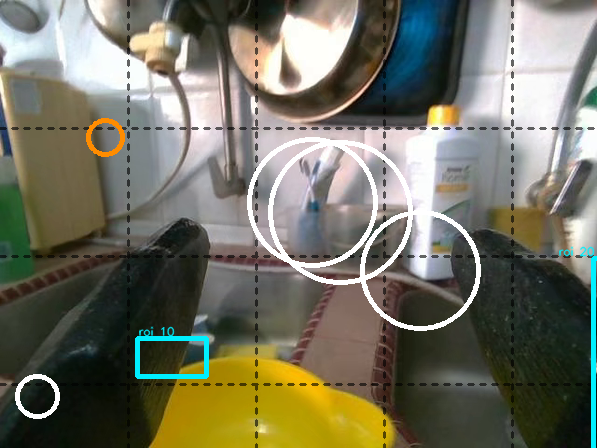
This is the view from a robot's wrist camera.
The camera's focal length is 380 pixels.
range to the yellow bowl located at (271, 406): 0.208 m
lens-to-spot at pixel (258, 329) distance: 0.598 m
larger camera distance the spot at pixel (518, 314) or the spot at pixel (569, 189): the spot at pixel (569, 189)
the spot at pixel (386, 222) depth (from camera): 0.484 m
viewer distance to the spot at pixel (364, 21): 0.460 m
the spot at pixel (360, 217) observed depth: 0.486 m
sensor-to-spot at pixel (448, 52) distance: 0.484 m
